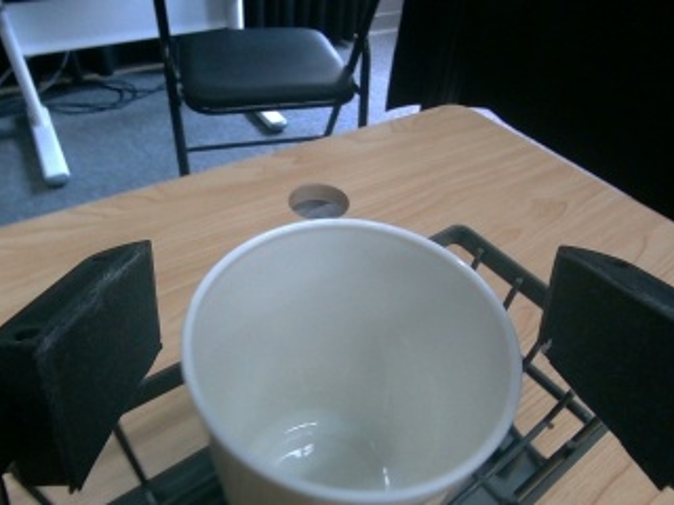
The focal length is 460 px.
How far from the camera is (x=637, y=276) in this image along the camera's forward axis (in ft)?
0.270

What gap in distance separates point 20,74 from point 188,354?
1.672 metres

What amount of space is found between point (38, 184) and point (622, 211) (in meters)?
1.449

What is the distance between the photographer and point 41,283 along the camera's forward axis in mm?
286

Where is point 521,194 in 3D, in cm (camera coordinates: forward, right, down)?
(40.5, 15.8, -5.0)

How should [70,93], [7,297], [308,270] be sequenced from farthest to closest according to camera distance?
[70,93]
[7,297]
[308,270]

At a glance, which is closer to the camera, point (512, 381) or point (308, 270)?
point (512, 381)

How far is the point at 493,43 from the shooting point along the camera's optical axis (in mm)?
1259

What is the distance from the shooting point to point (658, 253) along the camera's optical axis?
14.32 inches

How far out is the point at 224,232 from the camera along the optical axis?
13.26 inches

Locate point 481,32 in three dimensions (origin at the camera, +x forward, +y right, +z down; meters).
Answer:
(1.252, 0.386, -0.593)

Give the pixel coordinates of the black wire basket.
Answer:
(491, 261)

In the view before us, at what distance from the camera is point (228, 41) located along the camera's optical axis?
41.50 inches

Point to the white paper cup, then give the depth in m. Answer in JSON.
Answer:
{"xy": [350, 356], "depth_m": 0.145}

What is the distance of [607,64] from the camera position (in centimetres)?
108.0

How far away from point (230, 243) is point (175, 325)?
0.079 meters

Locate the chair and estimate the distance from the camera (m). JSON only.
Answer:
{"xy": [262, 64], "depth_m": 0.975}

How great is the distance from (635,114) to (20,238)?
120.2cm

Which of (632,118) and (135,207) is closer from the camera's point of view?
(135,207)

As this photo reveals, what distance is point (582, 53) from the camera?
1.121m
